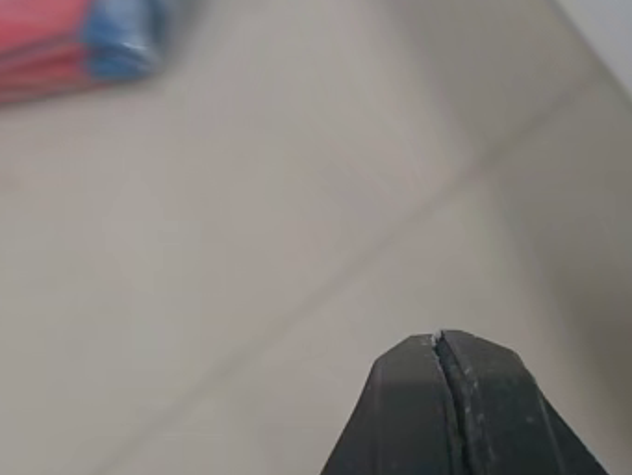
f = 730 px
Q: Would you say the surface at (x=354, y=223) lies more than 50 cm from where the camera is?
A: No.
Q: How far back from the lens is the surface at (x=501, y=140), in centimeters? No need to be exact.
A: 20 cm or so.
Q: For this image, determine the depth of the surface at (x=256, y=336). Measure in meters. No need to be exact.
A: It's 0.20 m away.
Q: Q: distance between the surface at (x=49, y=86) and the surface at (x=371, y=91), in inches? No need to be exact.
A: Somewhere around 5 in.
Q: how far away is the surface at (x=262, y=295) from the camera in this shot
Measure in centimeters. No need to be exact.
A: Roughly 21 cm from the viewpoint.
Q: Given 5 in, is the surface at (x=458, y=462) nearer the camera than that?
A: Yes.
